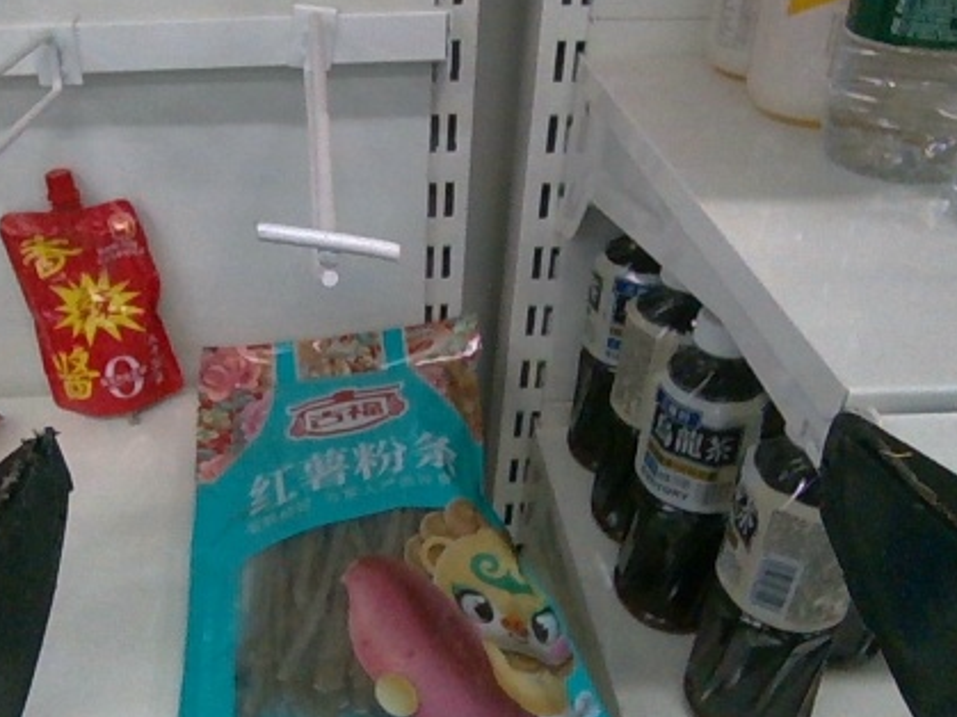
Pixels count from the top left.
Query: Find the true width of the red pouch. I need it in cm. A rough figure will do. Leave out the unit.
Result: 9
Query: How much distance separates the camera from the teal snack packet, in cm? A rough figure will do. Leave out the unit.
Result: 44
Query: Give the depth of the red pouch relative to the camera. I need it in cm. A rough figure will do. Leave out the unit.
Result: 62
